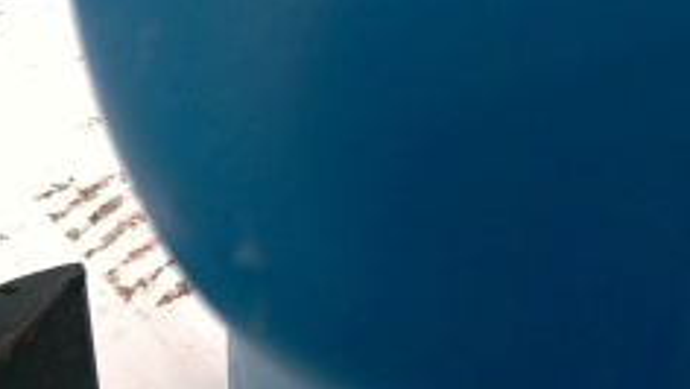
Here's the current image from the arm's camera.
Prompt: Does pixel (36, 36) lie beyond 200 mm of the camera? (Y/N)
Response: Y

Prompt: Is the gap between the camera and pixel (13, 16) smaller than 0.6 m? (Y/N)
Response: Y

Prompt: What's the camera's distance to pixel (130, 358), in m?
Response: about 0.177 m

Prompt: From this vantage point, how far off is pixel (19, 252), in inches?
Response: about 8.0 in

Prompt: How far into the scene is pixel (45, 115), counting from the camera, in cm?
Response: about 25.2 cm

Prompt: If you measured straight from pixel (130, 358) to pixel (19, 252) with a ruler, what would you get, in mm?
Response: about 58 mm

